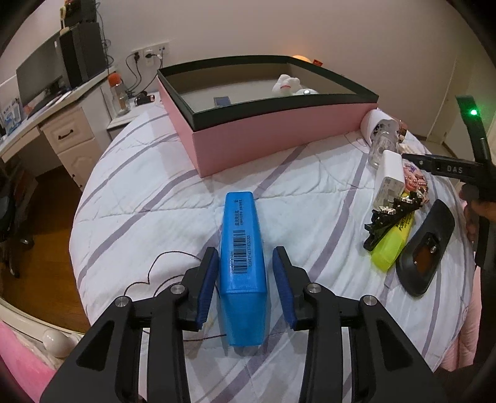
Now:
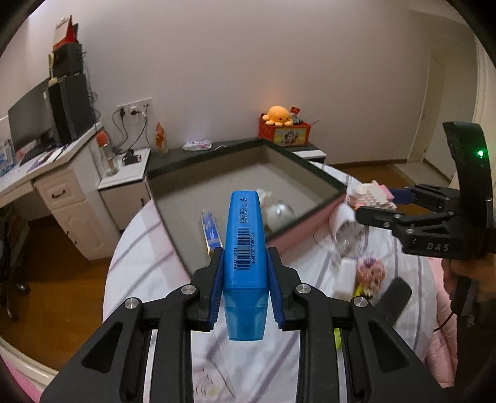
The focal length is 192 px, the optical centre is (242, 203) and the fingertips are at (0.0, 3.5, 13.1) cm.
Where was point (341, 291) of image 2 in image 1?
[392, 179]
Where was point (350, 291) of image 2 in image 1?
[402, 181]
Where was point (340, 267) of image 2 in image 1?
[382, 160]
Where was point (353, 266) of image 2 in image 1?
[399, 158]
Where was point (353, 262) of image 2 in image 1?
[398, 155]
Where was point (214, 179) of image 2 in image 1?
[234, 84]
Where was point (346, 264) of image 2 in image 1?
[391, 153]
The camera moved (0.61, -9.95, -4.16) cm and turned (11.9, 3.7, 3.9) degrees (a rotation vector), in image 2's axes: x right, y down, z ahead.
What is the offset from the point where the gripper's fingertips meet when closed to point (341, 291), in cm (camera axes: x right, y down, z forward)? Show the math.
In image 1: (392, 179)
Lens distortion: too large to triangulate
Depth ≈ 18.8 cm
Right of the camera ≈ 11.7 cm
Down from the camera ≈ 10.4 cm
Offset = (right, down, depth) - fingertips = (11.7, 10.4, 18.8) - (0.0, 3.5, 13.1) = (11.7, 6.9, 5.7) cm
Between the fingers? no
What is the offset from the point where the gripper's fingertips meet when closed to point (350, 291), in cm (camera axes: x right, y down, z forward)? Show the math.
In image 1: (402, 181)
Lens distortion: too large to triangulate
Depth ≈ 18.5 cm
Right of the camera ≈ 12.8 cm
Down from the camera ≈ 10.5 cm
Offset = (right, down, depth) - fingertips = (12.8, 10.5, 18.5) - (0.0, 3.5, 13.1) = (12.8, 7.0, 5.4) cm
Between the fingers? no
